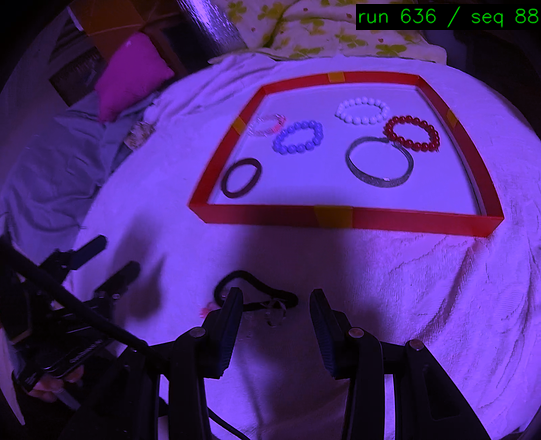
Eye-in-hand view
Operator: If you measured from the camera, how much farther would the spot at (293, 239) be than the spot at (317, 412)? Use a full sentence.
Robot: Compared with the spot at (317, 412), the spot at (293, 239) is farther from the lens by 0.062m.
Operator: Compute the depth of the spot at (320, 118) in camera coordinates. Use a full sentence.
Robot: The spot at (320, 118) is at a depth of 0.218m.
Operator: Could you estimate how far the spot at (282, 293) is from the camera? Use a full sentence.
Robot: In this image, the depth of the spot at (282, 293) is roughly 0.143m.
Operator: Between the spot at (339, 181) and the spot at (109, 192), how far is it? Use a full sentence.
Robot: The distance separating the spot at (109, 192) and the spot at (339, 181) is roughly 0.571m.
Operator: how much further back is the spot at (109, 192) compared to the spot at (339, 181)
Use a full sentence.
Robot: Measured from the camera, the spot at (109, 192) sits behind the spot at (339, 181) by 0.257m.
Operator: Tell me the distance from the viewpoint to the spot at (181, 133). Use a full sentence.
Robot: Measured from the camera, the spot at (181, 133) is 0.379m away.
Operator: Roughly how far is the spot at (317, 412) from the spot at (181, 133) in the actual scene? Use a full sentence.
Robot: The distance from the spot at (317, 412) to the spot at (181, 133) is 0.500m.
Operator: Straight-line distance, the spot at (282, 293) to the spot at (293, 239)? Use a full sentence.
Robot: The spot at (293, 239) lies at a distance from the spot at (282, 293) of about 0.043m.
